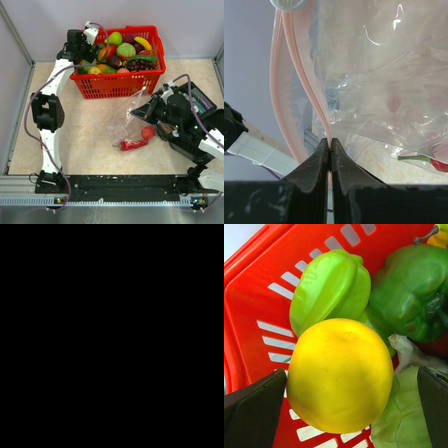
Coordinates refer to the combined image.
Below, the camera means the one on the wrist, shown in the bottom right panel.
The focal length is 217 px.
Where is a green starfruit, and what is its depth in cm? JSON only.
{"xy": [330, 287], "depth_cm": 16.0}
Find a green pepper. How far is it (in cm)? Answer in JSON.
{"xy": [418, 289], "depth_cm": 14.9}
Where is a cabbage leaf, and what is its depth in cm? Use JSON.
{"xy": [398, 422], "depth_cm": 14.4}
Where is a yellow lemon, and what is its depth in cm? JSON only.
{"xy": [340, 374], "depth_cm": 12.8}
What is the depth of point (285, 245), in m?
0.158
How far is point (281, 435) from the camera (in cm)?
13.9
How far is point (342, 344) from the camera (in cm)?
13.3
